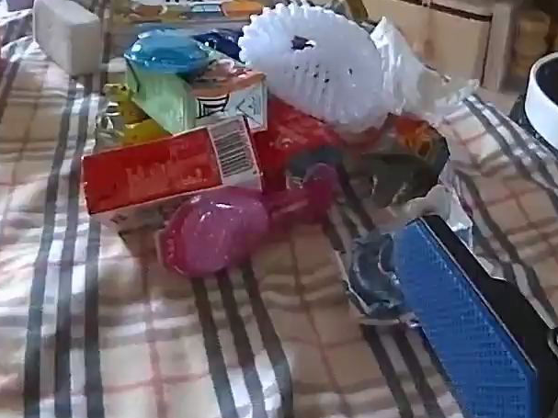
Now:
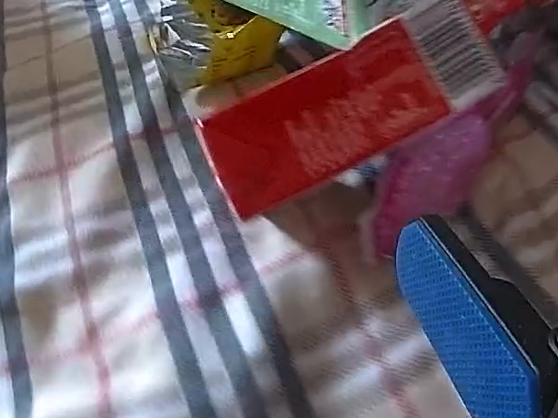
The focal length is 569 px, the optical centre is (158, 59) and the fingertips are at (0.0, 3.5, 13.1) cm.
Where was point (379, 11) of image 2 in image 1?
[201, 123]
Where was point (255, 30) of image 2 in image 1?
[147, 126]
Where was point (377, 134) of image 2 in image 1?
[173, 186]
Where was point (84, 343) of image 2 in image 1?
out of view
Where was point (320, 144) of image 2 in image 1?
[142, 184]
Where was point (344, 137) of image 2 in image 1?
[156, 184]
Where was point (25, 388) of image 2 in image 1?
out of view
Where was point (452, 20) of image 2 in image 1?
[236, 133]
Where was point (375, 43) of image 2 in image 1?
[189, 138]
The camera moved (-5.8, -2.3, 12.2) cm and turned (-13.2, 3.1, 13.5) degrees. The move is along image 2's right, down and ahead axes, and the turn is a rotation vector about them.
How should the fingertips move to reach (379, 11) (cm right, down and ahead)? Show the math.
Match in image 1: (201, 123)
Lens distortion: large, but it has little effect on this depth
Corrected for the turn = (201, 123) rotated by (13.2, -3.1, -13.5) degrees = (169, -16)
Parallax in x = 169 - 379 = -210 px
Pixels from centre = 169 - 158 = 11 px
Depth = (focal length · move right - pixels from centre · move ahead) / parallax = (569 · (-5.8) - 11 · 12.2) / (-210) = (-3300.2 - 134.2) / (-210) = -3434.4 / (-210) = 16.4 cm
Right of the camera ≈ 6.7 cm
Down from the camera ≈ -1.5 cm
From the fingertips = (right, down, depth) - fingertips = (6.7, -1.5, 16.4) - (0.0, 3.5, 13.1) = (6.7, -5.0, 3.3) cm
If I closed now, would that point be between the fingertips? no
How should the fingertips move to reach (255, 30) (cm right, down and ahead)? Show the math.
Match in image 1: (147, 126)
Lens distortion: small
Corrected for the turn = (147, 126) rotated by (13.2, -3.1, -13.5) degrees = (117, 0)
Parallax in x = 117 - 255 = -138 px
Pixels from centre = 117 - 158 = -41 px
Depth = (focal length · move right - pixels from centre · move ahead) / parallax = (569 · (-5.8) - (-41) · 12.2) / (-138) = (-3300.2 - (-500.2)) / (-138) = -2800 / (-138) = 20.3 cm
Right of the camera = (x - centre x) · depth / focal length = (255 - 158) · 20.3 / 569 = 3.5 cm
Down from the camera = (y - centre y) · depth / focal length = (30 - 59) · 20.3 / 569 = -1.0 cm
From the fingertips = (right, down, depth) - fingertips = (3.5, -1.0, 20.3) - (0.0, 3.5, 13.1) = (3.5, -4.5, 7.2) cm
If I closed now, would that point be between the fingertips? no
